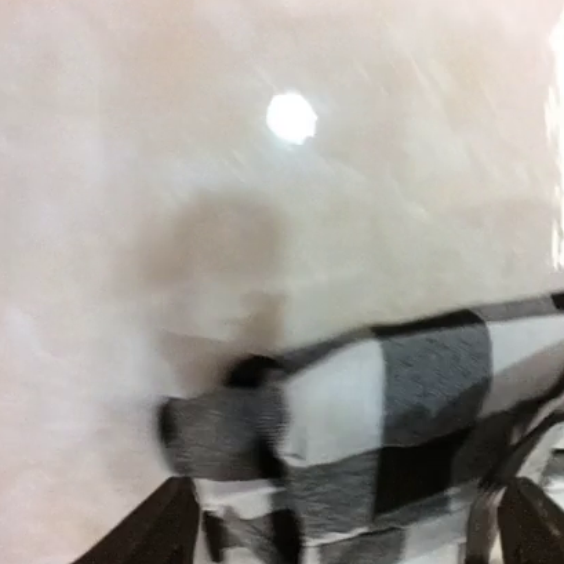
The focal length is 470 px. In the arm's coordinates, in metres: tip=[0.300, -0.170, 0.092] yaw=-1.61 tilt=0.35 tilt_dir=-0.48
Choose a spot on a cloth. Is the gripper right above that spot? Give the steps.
Cloth: at (352, 458)
Going straight down, the gripper lands at: (322, 407)
Error right in the picture ≈ 0.010 m
Error up in the picture ≈ -0.019 m
Picture right, in the arm's axes = (cos(yaw), sin(yaw)) = (cos(-1.61), sin(-1.61)) = (-0.039, -0.999)
Picture up, in the arm's axes = (-sin(yaw), cos(yaw)) = (0.999, -0.039)
Move = error right × picture right + error up × picture up = 0.010 × (-0.039, -0.999) + (-0.019) × (0.999, -0.039) = (-0.019, -0.009) m
Goal = tip + move = (0.300, -0.170) + (-0.019, -0.009) = (0.281, -0.179) m
Distance to move = √((-0.019)² + (-0.009)²) = 0.021 m
Lined up (within 0.02 m)? 0.021 ≥ 0.02, so no
